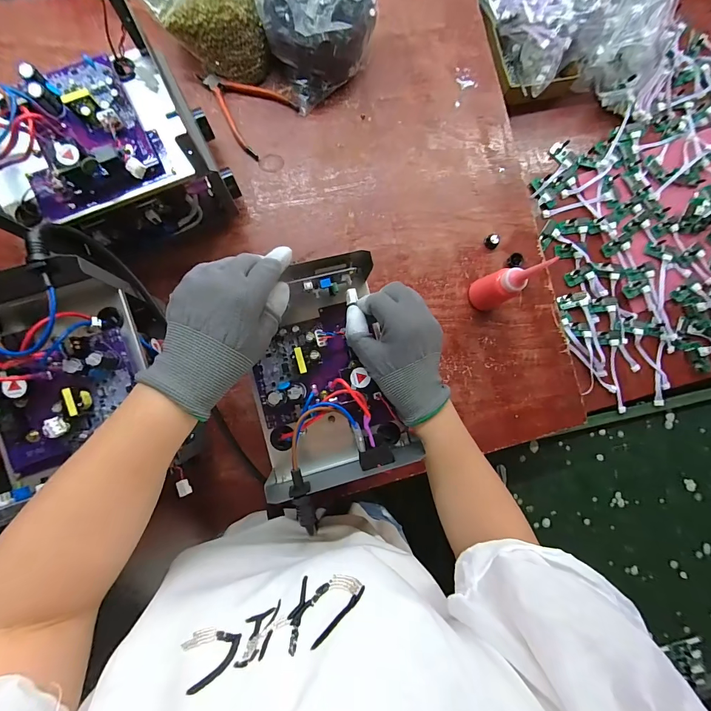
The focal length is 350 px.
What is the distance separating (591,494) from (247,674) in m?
0.675

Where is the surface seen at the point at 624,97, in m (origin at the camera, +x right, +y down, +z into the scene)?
(0.493, -0.473, 0.642)

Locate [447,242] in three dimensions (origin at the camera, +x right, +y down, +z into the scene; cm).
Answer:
(14.2, -17.4, 54.2)

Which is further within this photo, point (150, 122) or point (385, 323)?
point (150, 122)

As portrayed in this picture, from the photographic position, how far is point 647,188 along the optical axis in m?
0.651

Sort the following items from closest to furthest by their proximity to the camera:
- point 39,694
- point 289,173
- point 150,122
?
point 39,694
point 150,122
point 289,173

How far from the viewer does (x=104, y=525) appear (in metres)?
0.240

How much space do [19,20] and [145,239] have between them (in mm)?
390

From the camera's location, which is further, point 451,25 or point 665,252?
point 665,252

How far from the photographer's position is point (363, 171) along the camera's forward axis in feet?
1.756

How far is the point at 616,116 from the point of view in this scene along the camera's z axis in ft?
2.198

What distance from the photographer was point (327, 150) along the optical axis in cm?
53.3

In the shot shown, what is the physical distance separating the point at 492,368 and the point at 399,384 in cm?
27.4

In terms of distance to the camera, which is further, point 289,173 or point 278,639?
point 289,173

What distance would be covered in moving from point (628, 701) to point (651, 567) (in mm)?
705

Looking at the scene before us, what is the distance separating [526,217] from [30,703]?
2.276 ft

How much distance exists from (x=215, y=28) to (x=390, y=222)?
0.340 m

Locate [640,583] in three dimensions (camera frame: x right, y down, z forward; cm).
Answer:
(53.6, 42.9, 65.7)

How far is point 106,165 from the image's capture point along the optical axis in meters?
0.356

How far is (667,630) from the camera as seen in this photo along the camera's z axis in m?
0.656

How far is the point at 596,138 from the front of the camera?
2.188 feet

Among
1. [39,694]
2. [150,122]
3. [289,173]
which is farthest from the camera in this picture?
[289,173]

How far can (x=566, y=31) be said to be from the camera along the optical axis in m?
0.585
